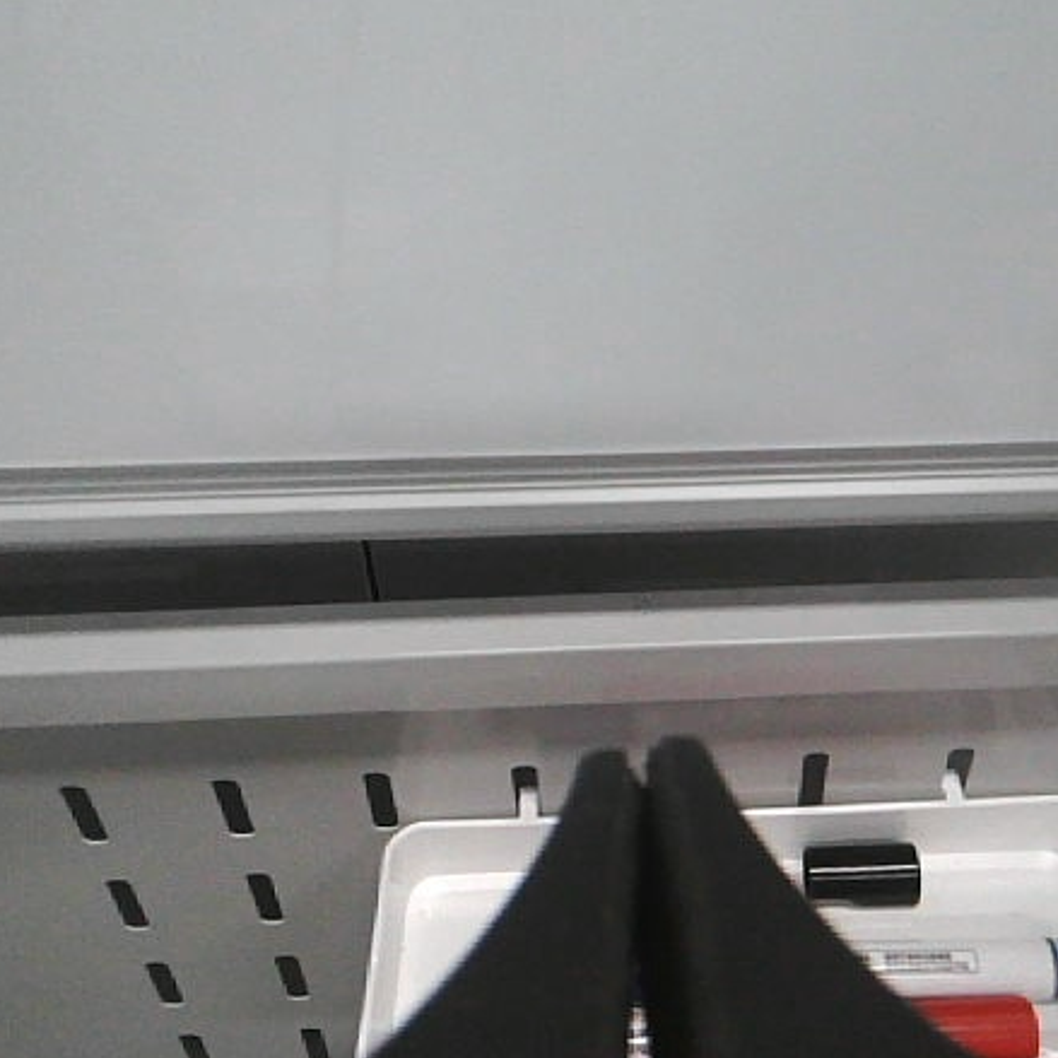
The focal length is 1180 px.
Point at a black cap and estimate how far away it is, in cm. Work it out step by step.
Location: (863, 876)
Endpoints: (803, 874), (919, 874)
Size in the image = 919 - 803 = 116 px
True size ≈ 3.2 cm
Distance = focal length * true size / size in the image = 1180 * 3.2 / 116 = 32.6 cm
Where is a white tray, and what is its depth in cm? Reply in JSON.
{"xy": [1027, 820], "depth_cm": 33.9}
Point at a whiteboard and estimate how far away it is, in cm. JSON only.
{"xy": [594, 198], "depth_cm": 21.4}
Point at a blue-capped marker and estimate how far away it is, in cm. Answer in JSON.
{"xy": [967, 965], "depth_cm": 31.3}
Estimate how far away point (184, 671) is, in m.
0.280
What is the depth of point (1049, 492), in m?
0.254
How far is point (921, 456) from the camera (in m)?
0.253
